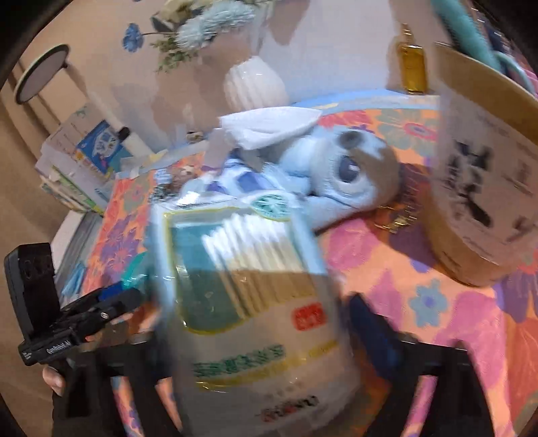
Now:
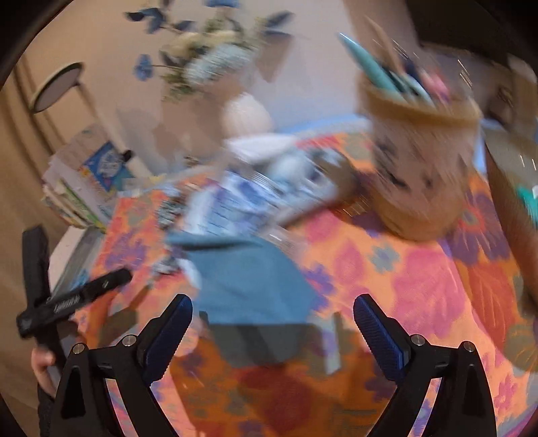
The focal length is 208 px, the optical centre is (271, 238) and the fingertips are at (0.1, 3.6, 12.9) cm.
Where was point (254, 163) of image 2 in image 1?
[261, 147]
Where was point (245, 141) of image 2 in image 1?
[250, 117]
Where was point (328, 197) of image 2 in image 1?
[361, 204]
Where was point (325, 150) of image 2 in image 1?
[360, 133]
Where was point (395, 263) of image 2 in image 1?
[442, 313]
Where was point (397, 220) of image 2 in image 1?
[458, 256]
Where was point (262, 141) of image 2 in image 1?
[271, 118]
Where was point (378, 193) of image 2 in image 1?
[437, 213]
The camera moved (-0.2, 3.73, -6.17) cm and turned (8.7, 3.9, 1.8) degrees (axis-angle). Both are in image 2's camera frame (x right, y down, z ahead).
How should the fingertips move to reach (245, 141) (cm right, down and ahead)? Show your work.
In image 1: (250, 117)
Lens distortion: too large to triangulate
Estimated depth: about 20.8 cm
Right of the camera: about -2.8 cm
Down from the camera: about -10.6 cm
Offset = (right, down, depth) - fingertips = (-2.8, -10.6, 20.8) - (0.1, 3.6, 12.9) = (-2.9, -14.2, 7.9) cm
Is that point where the fingertips would close? no
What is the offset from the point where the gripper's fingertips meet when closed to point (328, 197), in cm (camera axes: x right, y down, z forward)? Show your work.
In image 1: (361, 204)
Lens distortion: small
Without the rotation = (361, 204) rotated by (-8.7, -3.9, -1.8) degrees = (343, 234)
Disparity in y = 234 - 197 = 37 px
Pixels from centre = 234 - 238 = -4 px
Depth = (focal length * move down - pixels from centre * move ahead) / disparity = (208 * 3.73 - (-4) * (-6.17)) / 37 = (775.84 - 24.68) / 37 = 751.16 / 37 = 20.3 cm
Right of the camera: about 5.8 cm
Down from the camera: about -4.1 cm
Offset = (right, down, depth) - fingertips = (5.8, -4.1, 20.3) - (0.1, 3.6, 12.9) = (5.7, -7.7, 7.4) cm
Is that point where the fingertips would close? no
